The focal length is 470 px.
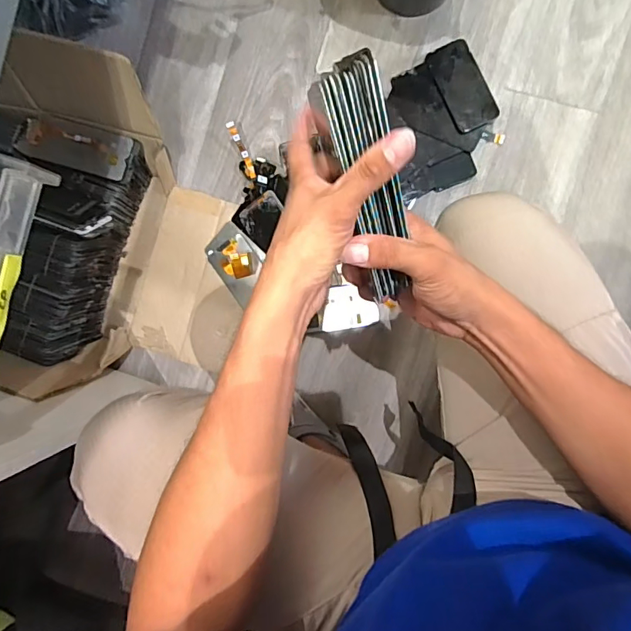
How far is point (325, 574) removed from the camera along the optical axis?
40.8cm

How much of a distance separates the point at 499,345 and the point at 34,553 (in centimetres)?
82.3

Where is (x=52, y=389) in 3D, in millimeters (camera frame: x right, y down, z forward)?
(-360, 101, 641)

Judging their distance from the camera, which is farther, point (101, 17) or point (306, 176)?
point (101, 17)

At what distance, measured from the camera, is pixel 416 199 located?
0.78 m

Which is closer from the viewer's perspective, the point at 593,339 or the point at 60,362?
the point at 593,339

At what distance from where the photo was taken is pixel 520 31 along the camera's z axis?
0.76 meters

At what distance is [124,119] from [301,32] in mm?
334

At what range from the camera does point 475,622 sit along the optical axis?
240 mm

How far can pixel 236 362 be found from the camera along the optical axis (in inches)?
12.68

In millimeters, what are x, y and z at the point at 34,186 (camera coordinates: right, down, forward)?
(-234, -107, 390)

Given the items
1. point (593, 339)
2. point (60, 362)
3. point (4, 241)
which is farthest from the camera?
point (60, 362)

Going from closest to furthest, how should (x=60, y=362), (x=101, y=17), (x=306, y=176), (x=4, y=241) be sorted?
(x=306, y=176)
(x=4, y=241)
(x=60, y=362)
(x=101, y=17)

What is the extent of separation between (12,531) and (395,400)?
66.3 cm

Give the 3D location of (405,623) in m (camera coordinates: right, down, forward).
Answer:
(0.048, 0.166, 0.253)

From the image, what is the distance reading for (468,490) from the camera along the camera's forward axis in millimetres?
448

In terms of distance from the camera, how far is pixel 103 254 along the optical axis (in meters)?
0.76

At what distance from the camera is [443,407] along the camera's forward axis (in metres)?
0.52

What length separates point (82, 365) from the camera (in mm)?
740

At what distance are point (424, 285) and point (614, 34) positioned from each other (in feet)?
2.31

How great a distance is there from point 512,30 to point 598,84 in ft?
0.53

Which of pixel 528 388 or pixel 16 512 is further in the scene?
pixel 16 512

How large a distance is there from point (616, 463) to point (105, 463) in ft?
1.28
